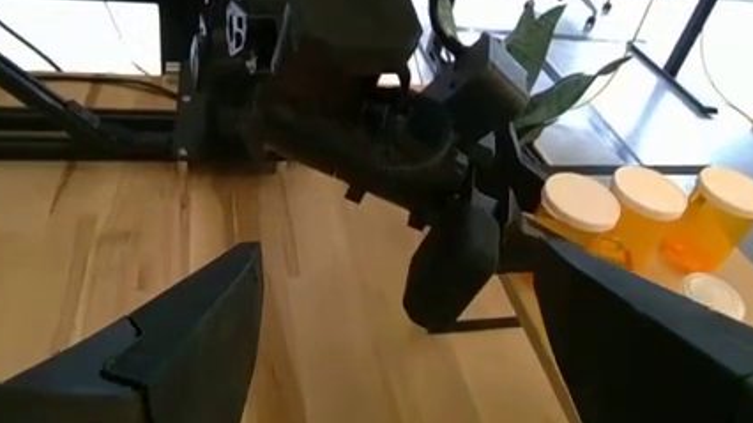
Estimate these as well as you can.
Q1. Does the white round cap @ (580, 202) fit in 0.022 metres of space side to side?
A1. no

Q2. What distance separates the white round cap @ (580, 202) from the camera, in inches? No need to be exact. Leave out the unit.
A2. 13

